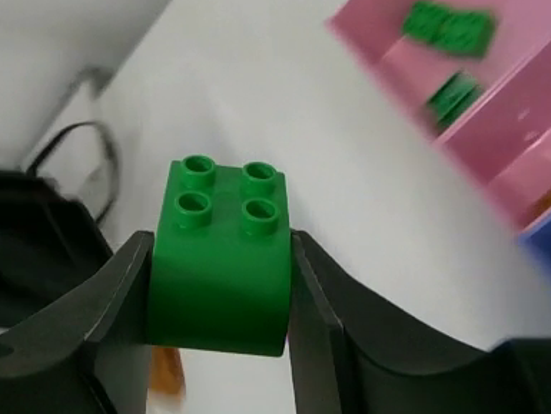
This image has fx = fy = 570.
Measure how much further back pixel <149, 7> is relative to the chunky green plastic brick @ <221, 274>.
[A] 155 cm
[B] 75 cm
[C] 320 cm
B
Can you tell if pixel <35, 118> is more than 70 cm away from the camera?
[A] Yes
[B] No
A
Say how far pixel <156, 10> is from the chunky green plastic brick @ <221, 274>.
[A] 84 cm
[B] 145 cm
A
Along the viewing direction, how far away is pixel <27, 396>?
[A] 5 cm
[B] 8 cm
A
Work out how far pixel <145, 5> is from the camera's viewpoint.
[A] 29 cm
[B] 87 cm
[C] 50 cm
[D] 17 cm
B
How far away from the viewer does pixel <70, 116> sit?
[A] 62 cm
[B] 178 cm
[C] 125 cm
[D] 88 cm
D
